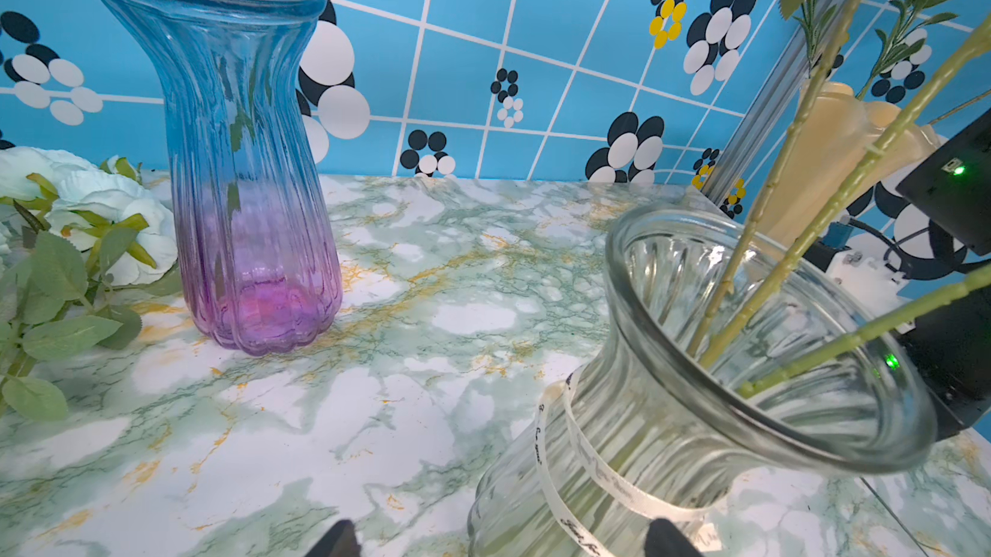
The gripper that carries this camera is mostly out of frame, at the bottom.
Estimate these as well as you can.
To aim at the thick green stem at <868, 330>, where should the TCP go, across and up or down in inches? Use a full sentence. Lining up the fingers on the thick green stem at <868, 330> means moving them 4.7 in right and 1.0 in up.
